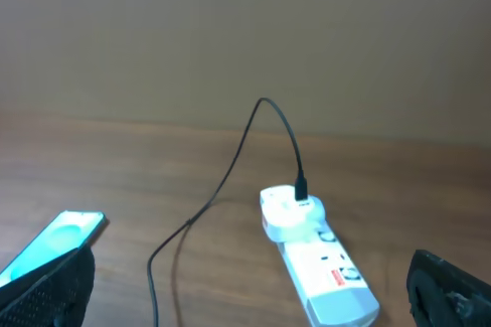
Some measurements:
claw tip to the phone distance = 397 mm
